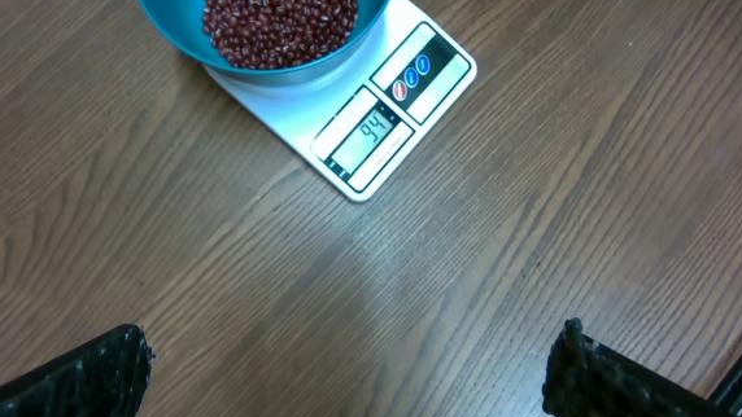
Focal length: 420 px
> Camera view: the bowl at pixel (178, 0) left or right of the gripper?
left
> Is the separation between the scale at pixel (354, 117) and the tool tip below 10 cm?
no
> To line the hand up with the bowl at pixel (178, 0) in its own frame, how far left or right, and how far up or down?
12.2 cm left; 7.0 cm up
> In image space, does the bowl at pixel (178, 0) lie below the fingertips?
no
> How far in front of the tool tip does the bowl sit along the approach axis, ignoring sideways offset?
about 24.9 cm
